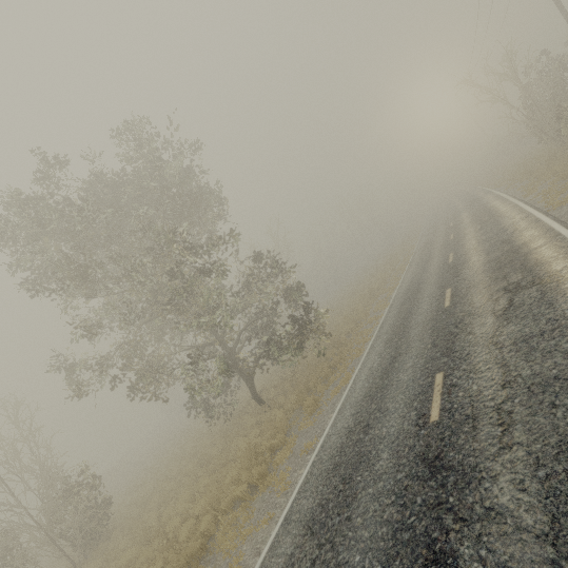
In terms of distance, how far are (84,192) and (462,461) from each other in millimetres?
15454

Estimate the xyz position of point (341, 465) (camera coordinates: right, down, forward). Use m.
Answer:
(1.23, 3.83, 6.92)

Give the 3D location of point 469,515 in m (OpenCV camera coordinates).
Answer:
(2.21, 2.77, 3.86)

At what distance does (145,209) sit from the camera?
1390cm

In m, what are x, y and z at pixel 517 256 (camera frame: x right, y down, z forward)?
(7.26, -0.82, 10.40)

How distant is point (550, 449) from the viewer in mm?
3921

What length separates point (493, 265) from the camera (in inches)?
441

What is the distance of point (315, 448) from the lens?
9001 mm

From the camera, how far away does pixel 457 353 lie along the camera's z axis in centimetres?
754

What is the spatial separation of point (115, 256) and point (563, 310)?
14448mm

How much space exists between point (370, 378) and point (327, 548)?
5.57 meters

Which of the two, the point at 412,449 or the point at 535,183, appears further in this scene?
the point at 535,183

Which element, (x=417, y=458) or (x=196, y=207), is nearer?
(x=417, y=458)

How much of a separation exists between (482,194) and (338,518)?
31.8 metres

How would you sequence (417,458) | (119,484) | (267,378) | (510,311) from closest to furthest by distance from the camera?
1. (417,458)
2. (510,311)
3. (267,378)
4. (119,484)

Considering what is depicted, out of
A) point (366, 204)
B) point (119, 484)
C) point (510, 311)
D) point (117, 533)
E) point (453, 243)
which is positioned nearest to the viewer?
point (510, 311)

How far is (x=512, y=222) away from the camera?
14396 mm

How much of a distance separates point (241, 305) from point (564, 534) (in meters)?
13.2

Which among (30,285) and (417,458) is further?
(30,285)

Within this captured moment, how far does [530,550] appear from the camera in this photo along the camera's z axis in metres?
3.12

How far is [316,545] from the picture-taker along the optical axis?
5.30m

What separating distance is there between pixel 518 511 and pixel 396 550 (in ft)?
5.17
